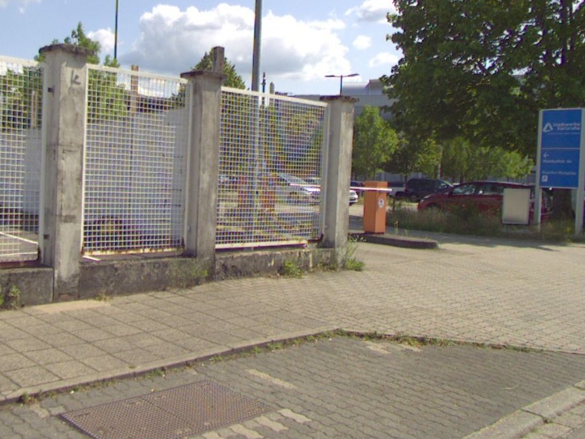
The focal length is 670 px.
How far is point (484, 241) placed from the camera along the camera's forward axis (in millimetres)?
16269

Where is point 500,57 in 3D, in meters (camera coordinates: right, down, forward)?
(5.69, -4.44, 20.35)

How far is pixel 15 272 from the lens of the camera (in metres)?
5.88

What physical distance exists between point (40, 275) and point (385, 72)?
20.9m

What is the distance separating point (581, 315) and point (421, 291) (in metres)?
1.67

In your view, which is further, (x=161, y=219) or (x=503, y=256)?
(x=503, y=256)

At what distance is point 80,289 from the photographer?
6427 millimetres

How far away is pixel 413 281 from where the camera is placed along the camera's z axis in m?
9.29

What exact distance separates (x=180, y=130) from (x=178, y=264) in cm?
146

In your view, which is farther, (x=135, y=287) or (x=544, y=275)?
(x=544, y=275)

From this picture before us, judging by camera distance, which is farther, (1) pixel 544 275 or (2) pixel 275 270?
(1) pixel 544 275

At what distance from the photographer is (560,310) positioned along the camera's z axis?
850 cm

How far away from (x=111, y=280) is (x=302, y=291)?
7.40ft

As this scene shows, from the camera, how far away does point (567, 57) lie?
2340 centimetres

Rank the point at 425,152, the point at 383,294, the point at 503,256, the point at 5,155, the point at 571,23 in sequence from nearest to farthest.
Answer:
1. the point at 5,155
2. the point at 383,294
3. the point at 503,256
4. the point at 571,23
5. the point at 425,152

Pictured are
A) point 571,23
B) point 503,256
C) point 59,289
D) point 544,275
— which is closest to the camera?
point 59,289

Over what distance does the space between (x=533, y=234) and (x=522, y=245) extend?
3.18m

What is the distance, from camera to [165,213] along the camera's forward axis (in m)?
7.39

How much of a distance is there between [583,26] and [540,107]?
8.45 feet

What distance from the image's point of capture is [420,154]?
52.2 meters

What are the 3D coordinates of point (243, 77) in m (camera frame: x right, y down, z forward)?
(-2.66, -7.37, 36.09)

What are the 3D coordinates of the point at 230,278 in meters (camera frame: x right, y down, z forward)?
(-0.76, 0.68, 8.15)

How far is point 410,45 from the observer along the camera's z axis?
2378cm
